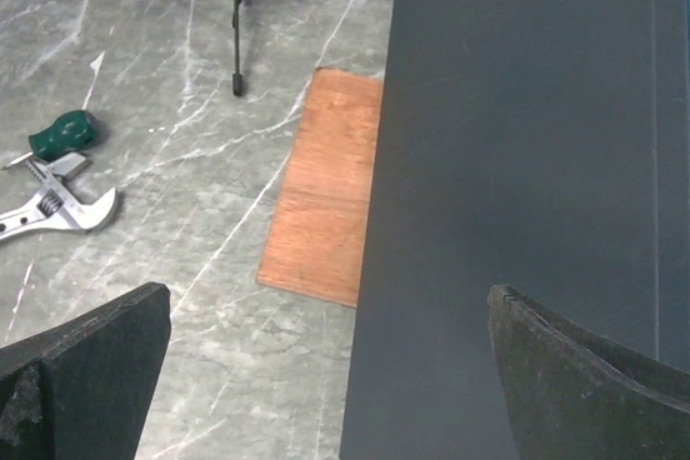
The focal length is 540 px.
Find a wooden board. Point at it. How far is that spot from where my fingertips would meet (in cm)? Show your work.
Where the fingertips would meet: at (325, 293), depth: about 14.9 cm
Wooden board: at (311, 255), depth: about 49.2 cm
Ahead = object depth - fingertip depth = 49.2 - 14.9 = 34.3 cm
Right of the fingertips: about -2.5 cm
Down from the fingertips: about 0.9 cm
Straight-line distance = sqrt(ahead^2 + right^2 + down^2) = sqrt(34.3^2 + (-2.5)^2 + 0.9^2) = 34.4 cm
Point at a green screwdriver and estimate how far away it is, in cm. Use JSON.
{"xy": [69, 134], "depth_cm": 48.9}
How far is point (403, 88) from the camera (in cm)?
47.6
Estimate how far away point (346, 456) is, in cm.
42.5
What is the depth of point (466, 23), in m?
0.407
